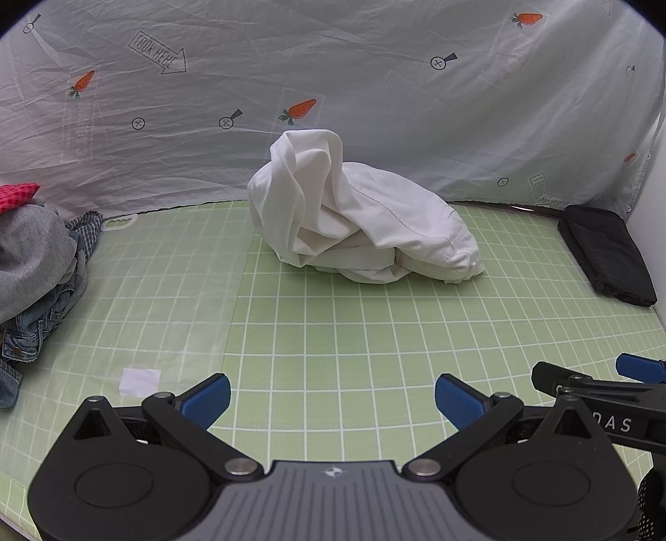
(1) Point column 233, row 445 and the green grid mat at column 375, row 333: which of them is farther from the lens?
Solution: The green grid mat at column 375, row 333
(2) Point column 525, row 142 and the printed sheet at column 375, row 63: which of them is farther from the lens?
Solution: Point column 525, row 142
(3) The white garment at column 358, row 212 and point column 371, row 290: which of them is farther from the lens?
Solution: Point column 371, row 290
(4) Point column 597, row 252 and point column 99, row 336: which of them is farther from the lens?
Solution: Point column 597, row 252
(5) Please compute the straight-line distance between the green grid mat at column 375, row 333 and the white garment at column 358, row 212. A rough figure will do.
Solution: 0.15m
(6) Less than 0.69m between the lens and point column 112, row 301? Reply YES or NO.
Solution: YES
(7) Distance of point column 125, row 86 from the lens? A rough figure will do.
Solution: 0.39m
